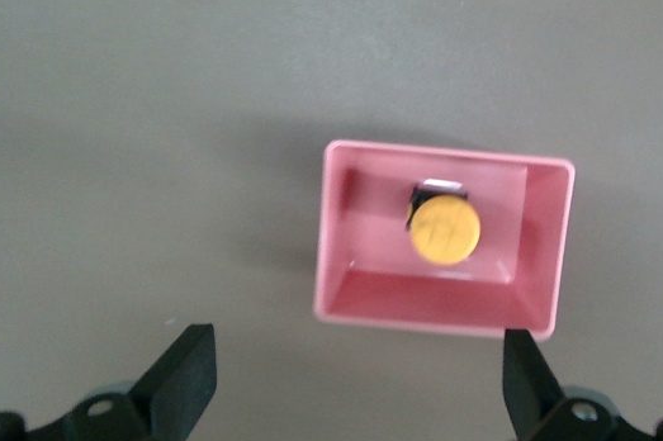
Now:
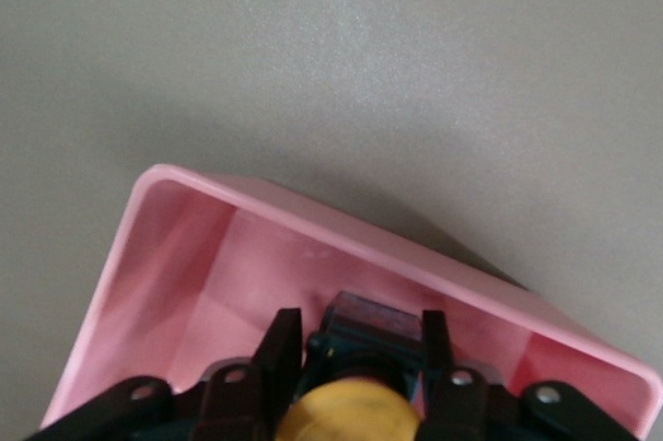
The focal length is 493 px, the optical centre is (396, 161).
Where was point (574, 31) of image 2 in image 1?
[498, 11]
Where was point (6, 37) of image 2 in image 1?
[205, 114]
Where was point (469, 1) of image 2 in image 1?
[437, 15]
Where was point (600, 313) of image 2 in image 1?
[560, 158]
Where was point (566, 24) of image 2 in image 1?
[492, 10]
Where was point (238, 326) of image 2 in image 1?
[371, 224]
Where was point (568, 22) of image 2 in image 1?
[493, 8]
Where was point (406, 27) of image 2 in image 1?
[408, 40]
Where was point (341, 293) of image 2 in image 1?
[420, 188]
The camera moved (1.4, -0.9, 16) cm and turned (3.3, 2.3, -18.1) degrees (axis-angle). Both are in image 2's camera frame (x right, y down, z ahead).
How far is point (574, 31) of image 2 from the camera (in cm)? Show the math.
In image 1: (498, 11)
Lens distortion: small
Without the rotation = (498, 11) rotated by (-3.3, -2.3, 18.1) degrees = (513, 77)
Shift in x = 513 - 574 = -61 px
Pixels from centre = 513 - 396 = 117 px
Depth = (focal length * move right - pixels from centre * move ahead) / shift = (493 * 1.4 - 117 * 16) / (-61) = (690.2 - 1872) / (-61) = -1181.8 / (-61) = 19.4 cm
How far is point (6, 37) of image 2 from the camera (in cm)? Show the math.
In image 1: (205, 114)
Lens distortion: small
Without the rotation = (205, 114) rotated by (-3.3, -2.3, 18.1) degrees = (204, 81)
Shift in x = 204 - 6 = 198 px
Pixels from centre = 204 - 396 = -192 px
Depth = (focal length * move right - pixels from centre * move ahead) / shift = (493 * 1.4 - (-192) * 16) / 198 = (690.2 - (-3072)) / 198 = 3762.2 / 198 = 19.0 cm
